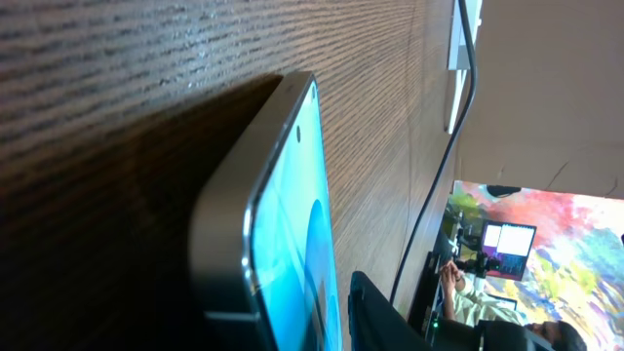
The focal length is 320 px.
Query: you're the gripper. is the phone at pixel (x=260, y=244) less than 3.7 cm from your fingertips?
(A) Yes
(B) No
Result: (B)
